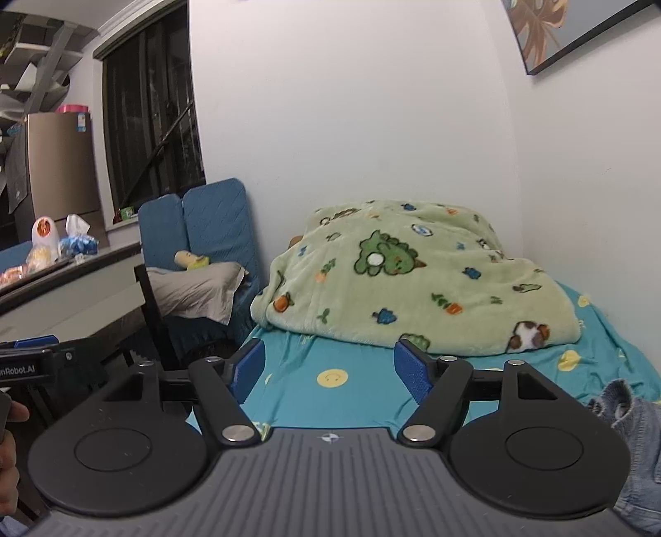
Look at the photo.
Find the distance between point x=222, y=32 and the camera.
About 116 cm
